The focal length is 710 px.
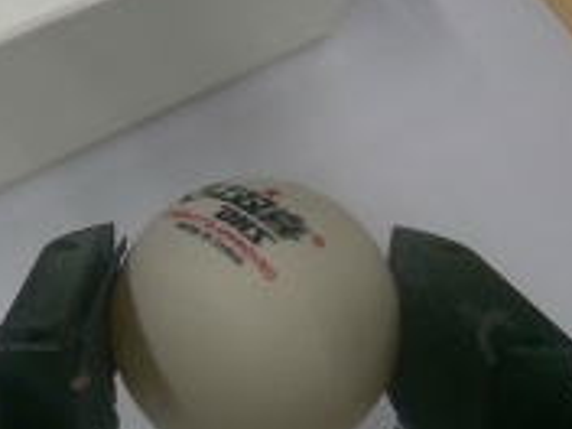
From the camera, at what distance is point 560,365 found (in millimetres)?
75

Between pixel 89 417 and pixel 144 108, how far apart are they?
20.3 cm

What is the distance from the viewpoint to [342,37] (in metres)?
0.325

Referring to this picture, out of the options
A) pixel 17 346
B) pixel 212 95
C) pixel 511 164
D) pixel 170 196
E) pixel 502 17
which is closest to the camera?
pixel 17 346

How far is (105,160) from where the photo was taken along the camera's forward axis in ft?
0.903

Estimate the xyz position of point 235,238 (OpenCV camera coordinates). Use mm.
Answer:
(-7, 3, 88)

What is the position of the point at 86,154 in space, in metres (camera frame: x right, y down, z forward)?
(-0.080, -0.024, 0.274)

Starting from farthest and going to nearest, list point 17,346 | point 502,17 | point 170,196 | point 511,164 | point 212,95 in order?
point 502,17
point 511,164
point 212,95
point 170,196
point 17,346

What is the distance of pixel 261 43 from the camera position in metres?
0.280

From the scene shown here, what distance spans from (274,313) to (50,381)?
2.7 centimetres

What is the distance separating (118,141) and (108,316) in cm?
19.7

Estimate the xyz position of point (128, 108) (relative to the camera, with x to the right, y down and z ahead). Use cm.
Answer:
(-5.9, -3.9, 25.9)

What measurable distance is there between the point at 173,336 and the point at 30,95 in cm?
15.0

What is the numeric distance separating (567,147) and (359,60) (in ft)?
0.325

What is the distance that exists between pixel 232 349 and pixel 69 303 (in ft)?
0.065

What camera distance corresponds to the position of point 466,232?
0.996ft

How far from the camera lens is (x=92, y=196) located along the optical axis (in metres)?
0.269

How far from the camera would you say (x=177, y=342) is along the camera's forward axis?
0.085m

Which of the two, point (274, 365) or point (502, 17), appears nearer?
point (274, 365)

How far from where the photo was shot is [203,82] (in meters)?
0.279

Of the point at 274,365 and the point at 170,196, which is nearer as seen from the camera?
the point at 274,365

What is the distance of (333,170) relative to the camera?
29.9cm

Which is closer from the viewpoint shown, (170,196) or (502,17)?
(170,196)
